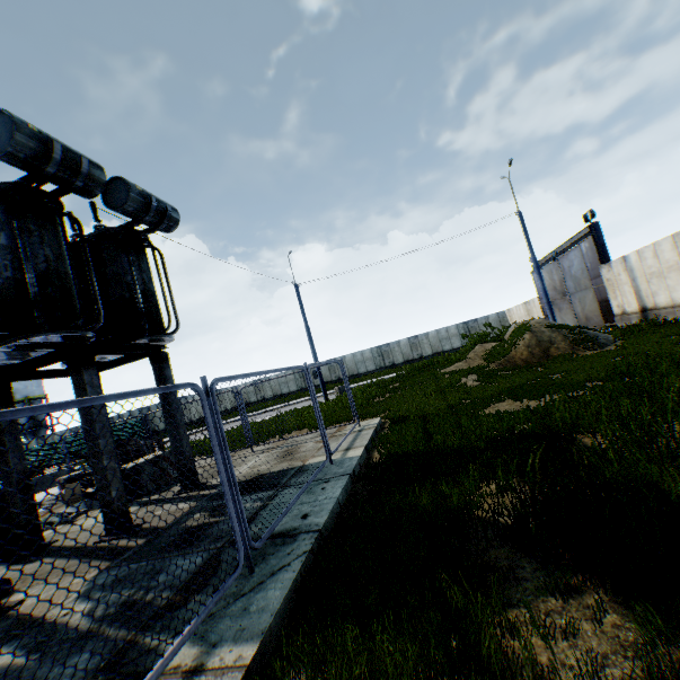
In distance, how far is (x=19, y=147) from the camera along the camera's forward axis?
6098 millimetres

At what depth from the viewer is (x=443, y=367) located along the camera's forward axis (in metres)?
16.3

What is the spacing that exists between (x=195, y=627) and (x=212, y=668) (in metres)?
0.39

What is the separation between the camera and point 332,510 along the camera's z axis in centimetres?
511

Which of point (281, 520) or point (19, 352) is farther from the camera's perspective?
point (19, 352)

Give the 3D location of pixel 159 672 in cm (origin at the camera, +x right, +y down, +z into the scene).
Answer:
(-128, 237, 252)

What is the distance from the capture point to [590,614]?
2.44 metres

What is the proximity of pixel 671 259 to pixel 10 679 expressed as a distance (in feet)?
70.4

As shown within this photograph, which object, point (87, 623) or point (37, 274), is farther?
point (37, 274)

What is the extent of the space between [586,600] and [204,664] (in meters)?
2.88

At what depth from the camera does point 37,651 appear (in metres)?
3.49

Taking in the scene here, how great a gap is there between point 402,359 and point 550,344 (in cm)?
3041

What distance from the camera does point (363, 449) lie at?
320 inches

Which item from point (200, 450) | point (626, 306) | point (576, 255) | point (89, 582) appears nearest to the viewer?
point (89, 582)

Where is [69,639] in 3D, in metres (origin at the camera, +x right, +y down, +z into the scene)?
(-2.70, 3.01, 3.54)

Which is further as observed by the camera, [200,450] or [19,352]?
[200,450]

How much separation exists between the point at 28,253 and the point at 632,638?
8.85m

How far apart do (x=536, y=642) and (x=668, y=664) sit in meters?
0.67

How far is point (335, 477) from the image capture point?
655cm

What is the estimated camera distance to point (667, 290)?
1577 centimetres

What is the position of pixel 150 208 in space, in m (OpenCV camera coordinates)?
(-4.59, -3.17, 8.83)

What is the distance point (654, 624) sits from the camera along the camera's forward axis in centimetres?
206

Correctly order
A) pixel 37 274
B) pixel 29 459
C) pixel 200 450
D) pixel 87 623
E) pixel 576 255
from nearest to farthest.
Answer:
pixel 87 623 → pixel 37 274 → pixel 200 450 → pixel 576 255 → pixel 29 459
